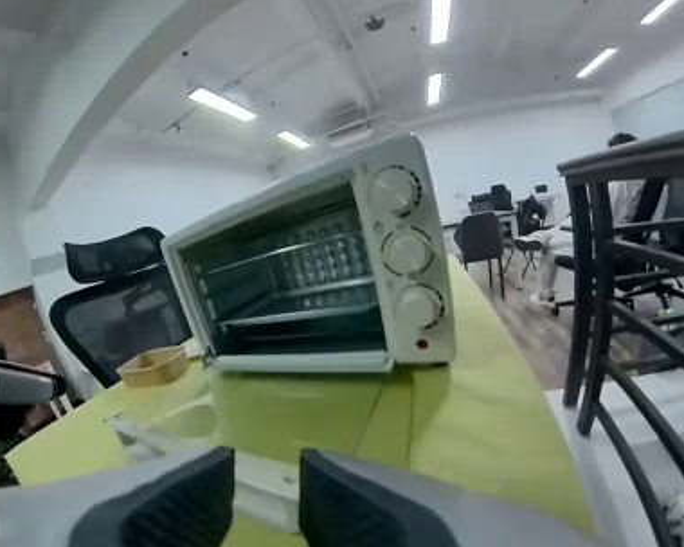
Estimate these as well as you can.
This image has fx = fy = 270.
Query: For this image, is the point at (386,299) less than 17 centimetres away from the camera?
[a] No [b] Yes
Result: a
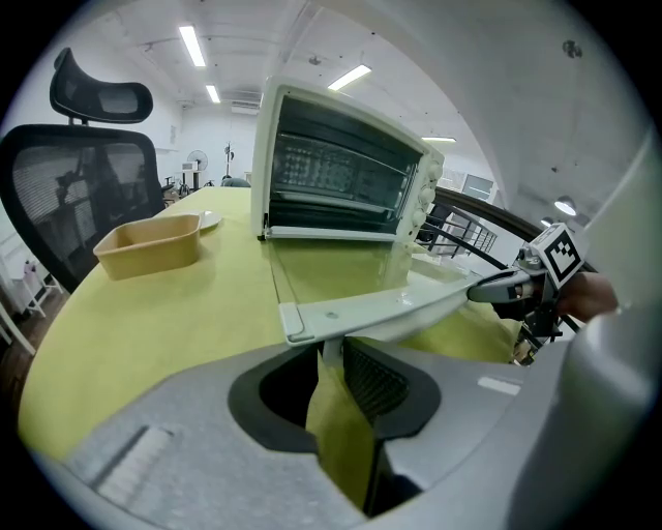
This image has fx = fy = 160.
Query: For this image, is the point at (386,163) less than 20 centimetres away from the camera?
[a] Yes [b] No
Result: b
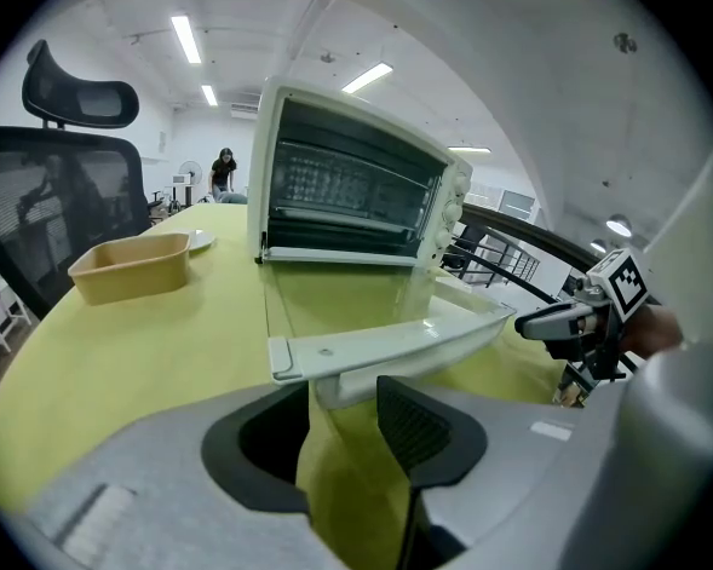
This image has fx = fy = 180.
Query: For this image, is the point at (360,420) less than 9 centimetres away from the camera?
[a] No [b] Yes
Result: a
